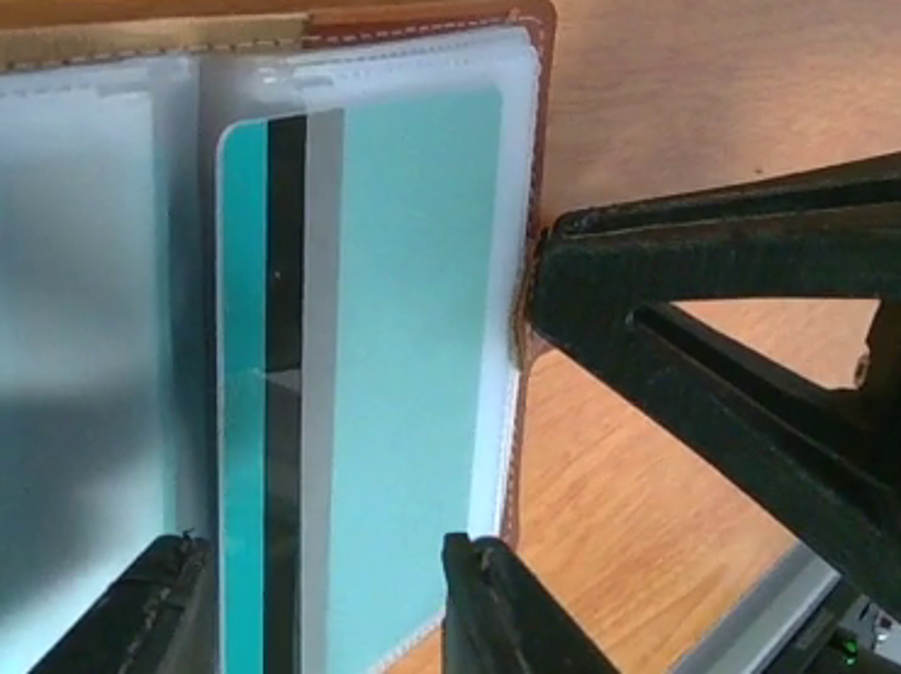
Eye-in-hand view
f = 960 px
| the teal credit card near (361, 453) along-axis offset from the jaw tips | 3 cm. |
